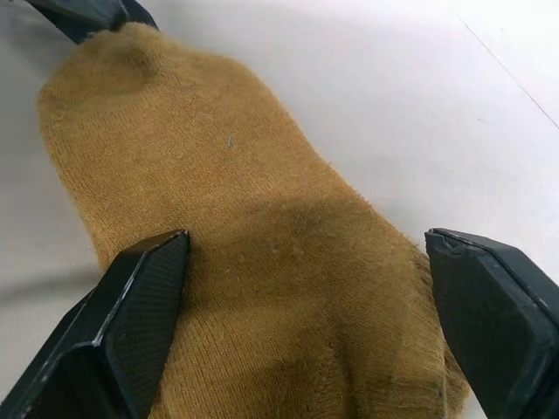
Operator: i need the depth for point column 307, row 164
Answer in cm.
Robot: 11.7 cm.
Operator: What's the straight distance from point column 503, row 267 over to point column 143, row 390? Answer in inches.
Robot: 3.0 in.
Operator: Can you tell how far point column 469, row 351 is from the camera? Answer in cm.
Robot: 7.4 cm.
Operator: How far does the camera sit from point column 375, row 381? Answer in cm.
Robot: 8.5 cm.
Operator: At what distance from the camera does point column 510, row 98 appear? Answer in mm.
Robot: 203 mm.
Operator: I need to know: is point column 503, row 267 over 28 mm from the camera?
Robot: Yes.
